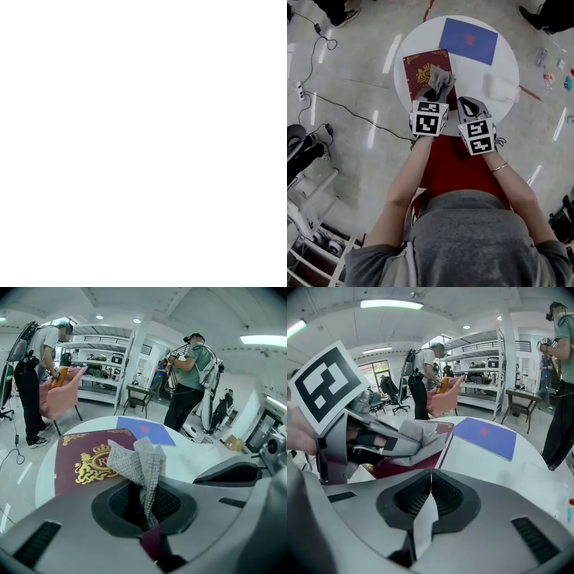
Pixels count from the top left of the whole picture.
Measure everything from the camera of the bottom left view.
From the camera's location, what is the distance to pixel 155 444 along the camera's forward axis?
0.261 metres

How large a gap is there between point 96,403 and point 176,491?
7.758 ft

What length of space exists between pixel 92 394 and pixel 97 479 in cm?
248.8

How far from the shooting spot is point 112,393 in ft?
7.411

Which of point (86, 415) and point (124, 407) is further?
point (124, 407)

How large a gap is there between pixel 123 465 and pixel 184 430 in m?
2.019

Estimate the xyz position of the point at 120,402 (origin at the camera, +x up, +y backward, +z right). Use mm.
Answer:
(787, -2284, -654)

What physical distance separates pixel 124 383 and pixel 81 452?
7.573ft

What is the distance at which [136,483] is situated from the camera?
0.231 feet

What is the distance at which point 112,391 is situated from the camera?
2254 mm

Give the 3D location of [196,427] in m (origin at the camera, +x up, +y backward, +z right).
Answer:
(0.112, -2.703, 1.877)

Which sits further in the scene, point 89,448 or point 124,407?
point 124,407

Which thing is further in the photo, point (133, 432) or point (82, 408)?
point (82, 408)

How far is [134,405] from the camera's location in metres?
2.411

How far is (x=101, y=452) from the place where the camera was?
0.133 meters

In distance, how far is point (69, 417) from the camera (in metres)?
1.204

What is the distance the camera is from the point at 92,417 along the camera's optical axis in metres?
1.425
